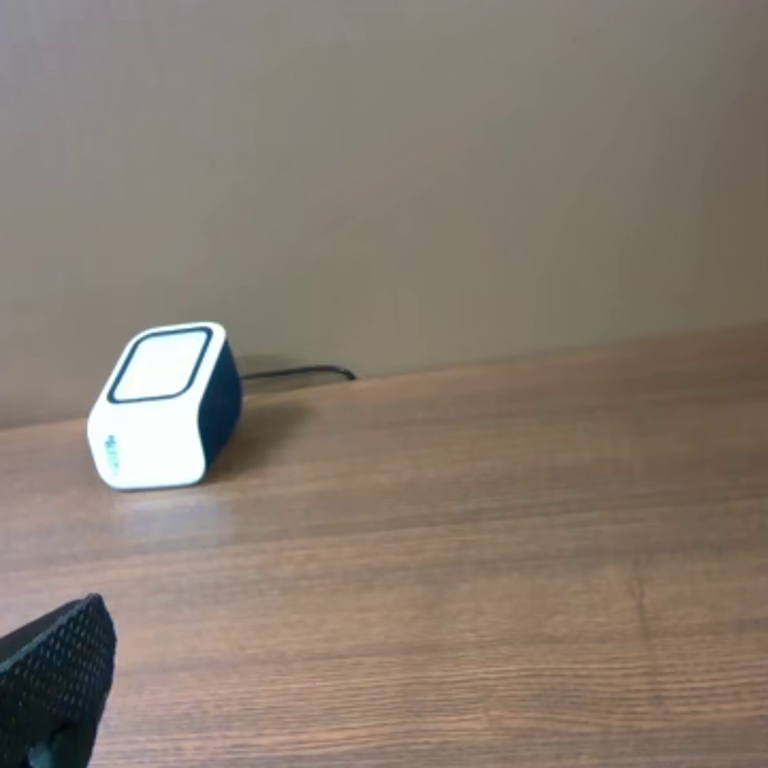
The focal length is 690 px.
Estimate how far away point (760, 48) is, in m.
0.521
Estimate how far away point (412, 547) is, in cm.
41.2
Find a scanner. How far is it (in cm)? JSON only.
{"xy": [163, 404], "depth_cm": 50.8}
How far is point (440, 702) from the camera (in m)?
0.308
